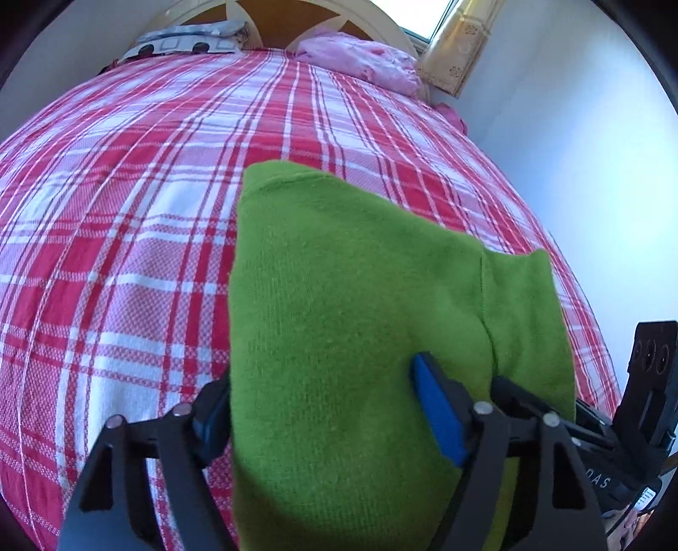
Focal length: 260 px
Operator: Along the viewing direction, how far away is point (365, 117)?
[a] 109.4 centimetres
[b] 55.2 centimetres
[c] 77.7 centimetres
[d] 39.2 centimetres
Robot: [d]
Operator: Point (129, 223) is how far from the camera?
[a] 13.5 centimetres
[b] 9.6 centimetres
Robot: [a]
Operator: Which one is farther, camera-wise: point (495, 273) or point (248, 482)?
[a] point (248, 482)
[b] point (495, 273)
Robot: [b]
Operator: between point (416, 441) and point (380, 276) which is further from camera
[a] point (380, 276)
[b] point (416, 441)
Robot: [a]
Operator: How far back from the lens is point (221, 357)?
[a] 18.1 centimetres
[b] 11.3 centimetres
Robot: [b]
